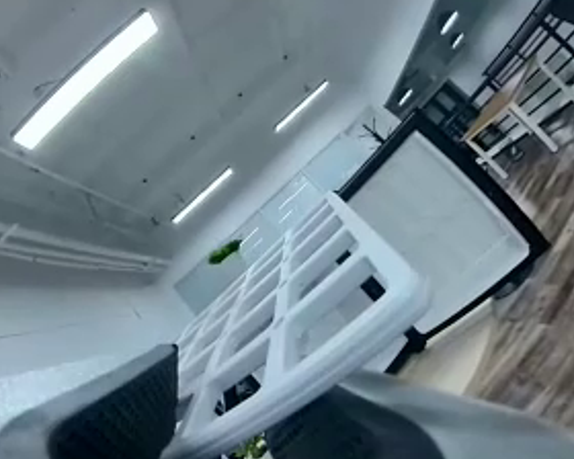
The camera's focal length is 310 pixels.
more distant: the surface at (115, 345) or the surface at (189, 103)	surface at (189, 103)
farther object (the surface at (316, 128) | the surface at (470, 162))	surface at (316, 128)
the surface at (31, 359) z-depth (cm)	191
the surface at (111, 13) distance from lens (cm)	195
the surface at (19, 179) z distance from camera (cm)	239
